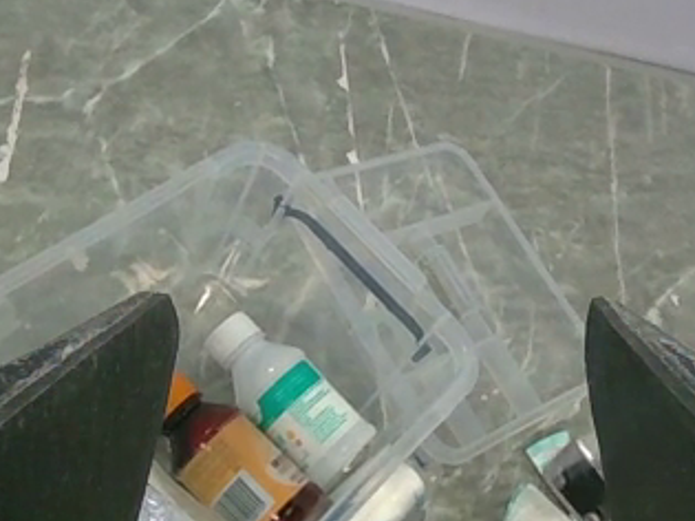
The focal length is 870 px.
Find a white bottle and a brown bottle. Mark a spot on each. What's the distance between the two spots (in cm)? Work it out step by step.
White bottle: pixel (285, 396), depth ≈ 44.7 cm
Brown bottle: pixel (234, 473), depth ≈ 41.3 cm
Difference in the image plane ≈ 3.6 cm
Depth difference = 44.7 - 41.3 = 3.4 cm
Total distance = √(difference in the image plane² + depth difference²) = √(3.6² + 3.4²) = 5.0 cm
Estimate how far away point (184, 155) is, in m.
0.560
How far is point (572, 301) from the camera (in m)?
0.629
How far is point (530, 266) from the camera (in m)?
0.632
